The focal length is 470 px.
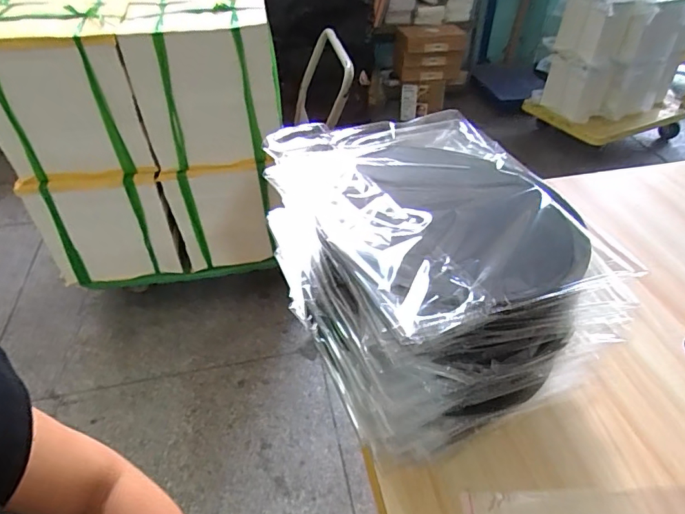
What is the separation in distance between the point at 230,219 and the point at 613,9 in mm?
1930

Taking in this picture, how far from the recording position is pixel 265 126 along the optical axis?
139.7cm

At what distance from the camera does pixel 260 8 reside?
134.3cm

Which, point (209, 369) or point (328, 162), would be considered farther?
point (209, 369)

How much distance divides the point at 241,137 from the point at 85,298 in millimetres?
920

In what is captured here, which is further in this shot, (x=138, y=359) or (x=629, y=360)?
(x=138, y=359)

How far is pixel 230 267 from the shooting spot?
5.392ft

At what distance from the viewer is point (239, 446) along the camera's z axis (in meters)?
1.382

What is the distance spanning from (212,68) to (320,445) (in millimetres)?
1077

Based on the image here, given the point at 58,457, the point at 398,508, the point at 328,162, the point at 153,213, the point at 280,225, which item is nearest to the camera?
the point at 58,457

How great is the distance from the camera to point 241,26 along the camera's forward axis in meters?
1.253

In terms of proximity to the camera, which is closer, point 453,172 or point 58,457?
point 58,457

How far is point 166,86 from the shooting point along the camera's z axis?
128.6cm

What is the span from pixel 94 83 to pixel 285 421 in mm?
1049

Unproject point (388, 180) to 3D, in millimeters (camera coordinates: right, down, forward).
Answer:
(47, -78, 481)

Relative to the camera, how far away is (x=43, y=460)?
1.122 ft

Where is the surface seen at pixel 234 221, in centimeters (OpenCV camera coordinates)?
(-34.8, -11.4, 155.0)

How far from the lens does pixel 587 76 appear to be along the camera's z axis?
2160mm

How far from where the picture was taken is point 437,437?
438 millimetres

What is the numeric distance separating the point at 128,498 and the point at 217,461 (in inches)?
43.25

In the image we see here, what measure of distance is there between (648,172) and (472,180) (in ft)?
2.005

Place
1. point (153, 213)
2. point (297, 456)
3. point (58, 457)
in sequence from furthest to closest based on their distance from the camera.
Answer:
point (153, 213)
point (297, 456)
point (58, 457)

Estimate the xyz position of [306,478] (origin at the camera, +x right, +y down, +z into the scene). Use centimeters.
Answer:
(-9.7, 60.4, 129.8)
